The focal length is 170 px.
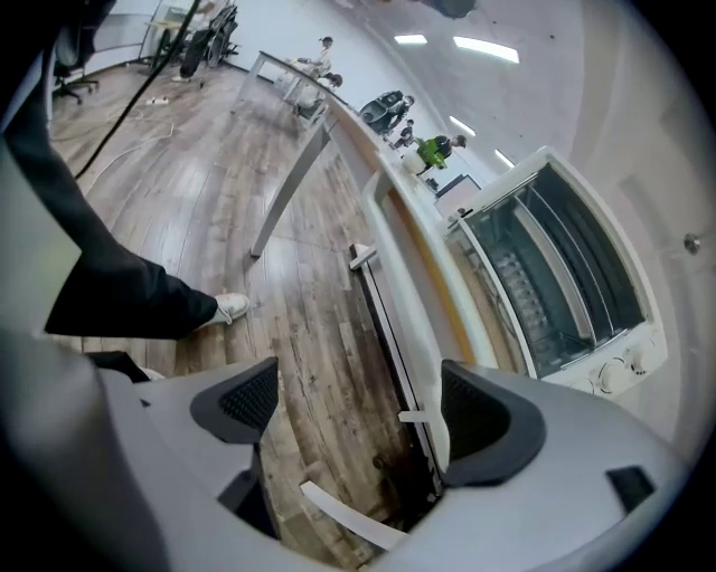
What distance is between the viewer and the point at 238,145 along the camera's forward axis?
3.308 ft

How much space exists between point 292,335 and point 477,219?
81.3cm

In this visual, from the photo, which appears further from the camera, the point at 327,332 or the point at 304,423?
the point at 327,332

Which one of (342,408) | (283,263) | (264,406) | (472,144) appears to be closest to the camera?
(264,406)

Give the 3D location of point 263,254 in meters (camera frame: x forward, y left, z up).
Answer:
(0.826, 0.513, 0.148)

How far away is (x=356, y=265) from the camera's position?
1.241 meters

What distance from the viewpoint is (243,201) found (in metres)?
0.858

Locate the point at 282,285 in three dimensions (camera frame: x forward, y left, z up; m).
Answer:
(0.827, 0.398, -0.019)

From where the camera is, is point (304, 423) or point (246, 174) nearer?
point (304, 423)

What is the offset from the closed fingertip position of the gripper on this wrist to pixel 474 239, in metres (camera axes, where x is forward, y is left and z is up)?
(0.162, -0.215, 0.130)

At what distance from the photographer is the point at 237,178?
0.887 meters

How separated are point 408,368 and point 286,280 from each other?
3.153ft

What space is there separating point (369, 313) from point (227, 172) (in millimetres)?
1396

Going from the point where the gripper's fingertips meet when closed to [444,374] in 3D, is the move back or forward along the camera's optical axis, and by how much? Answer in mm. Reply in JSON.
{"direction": "back", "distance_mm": 35}

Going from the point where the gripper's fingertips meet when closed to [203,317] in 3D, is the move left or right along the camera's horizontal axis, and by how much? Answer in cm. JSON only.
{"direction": "left", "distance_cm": 50.0}

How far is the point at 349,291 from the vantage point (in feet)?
3.770

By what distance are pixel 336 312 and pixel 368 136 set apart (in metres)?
0.890

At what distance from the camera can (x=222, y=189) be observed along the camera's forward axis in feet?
2.557

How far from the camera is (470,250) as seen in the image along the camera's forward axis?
0.275 metres

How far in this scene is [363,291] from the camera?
1.247 metres

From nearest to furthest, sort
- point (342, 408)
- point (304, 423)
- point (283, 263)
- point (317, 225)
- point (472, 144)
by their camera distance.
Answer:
point (304, 423) → point (342, 408) → point (283, 263) → point (317, 225) → point (472, 144)

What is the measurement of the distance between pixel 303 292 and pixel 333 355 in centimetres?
38.0

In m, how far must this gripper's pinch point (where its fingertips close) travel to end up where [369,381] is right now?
0.972

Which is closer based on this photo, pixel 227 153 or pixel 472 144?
pixel 227 153

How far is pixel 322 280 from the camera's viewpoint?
1.028 meters

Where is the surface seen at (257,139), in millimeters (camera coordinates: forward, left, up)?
(1212, 998, 1401)

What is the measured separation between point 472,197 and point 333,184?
1809 mm
